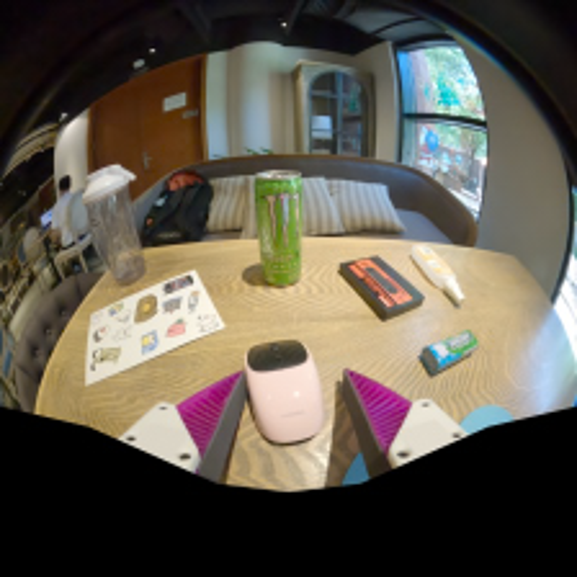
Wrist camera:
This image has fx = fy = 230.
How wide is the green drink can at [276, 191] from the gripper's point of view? 5.1 centimetres
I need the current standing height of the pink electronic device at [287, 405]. 4.4 centimetres
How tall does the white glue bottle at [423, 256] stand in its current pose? 2.3 centimetres
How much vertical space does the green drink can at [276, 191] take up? 15.0 centimetres
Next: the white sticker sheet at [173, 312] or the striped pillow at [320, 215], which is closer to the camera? the white sticker sheet
